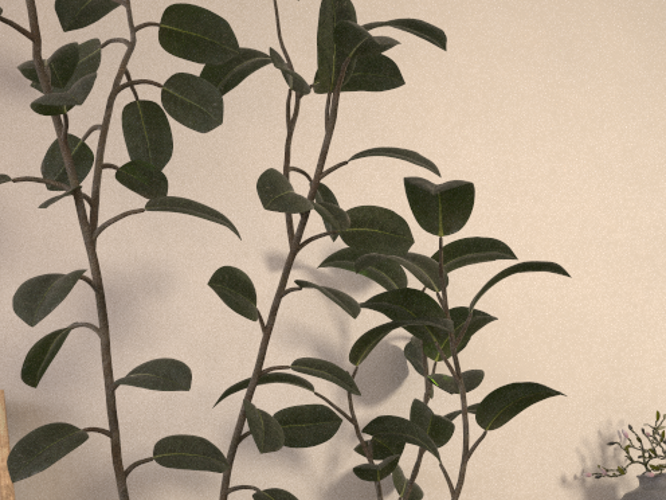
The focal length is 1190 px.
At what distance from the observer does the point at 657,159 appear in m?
3.78

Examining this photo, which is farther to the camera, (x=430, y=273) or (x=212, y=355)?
(x=212, y=355)

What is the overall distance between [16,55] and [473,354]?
1378 mm

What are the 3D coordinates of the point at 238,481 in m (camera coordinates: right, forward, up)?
(-0.21, 2.62, -0.52)

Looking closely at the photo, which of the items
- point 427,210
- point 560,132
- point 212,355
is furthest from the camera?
point 560,132

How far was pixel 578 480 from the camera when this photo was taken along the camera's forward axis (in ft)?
10.7

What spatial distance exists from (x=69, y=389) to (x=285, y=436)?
523 millimetres

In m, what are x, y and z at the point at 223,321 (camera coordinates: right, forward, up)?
(-0.25, 2.69, -0.16)

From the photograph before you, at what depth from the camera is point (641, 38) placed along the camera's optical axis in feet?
12.6

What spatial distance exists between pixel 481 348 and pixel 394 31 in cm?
87

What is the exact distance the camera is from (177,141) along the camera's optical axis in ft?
8.94

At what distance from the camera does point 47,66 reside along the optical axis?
1.80m

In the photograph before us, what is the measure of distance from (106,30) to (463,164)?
107 centimetres

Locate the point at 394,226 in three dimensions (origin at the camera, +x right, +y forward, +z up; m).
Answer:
(0.11, 2.22, 0.04)

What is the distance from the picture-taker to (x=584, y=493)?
3277 mm

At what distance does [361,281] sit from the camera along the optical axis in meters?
2.96

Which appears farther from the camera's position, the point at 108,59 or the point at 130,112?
the point at 108,59

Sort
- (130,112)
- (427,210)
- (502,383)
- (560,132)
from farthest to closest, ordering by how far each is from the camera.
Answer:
(560,132)
(502,383)
(427,210)
(130,112)

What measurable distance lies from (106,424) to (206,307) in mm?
369

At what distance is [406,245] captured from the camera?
7.29 feet

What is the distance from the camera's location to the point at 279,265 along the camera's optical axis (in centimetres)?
282

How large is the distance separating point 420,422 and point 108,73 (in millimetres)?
1038

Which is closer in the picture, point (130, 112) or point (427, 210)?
point (130, 112)
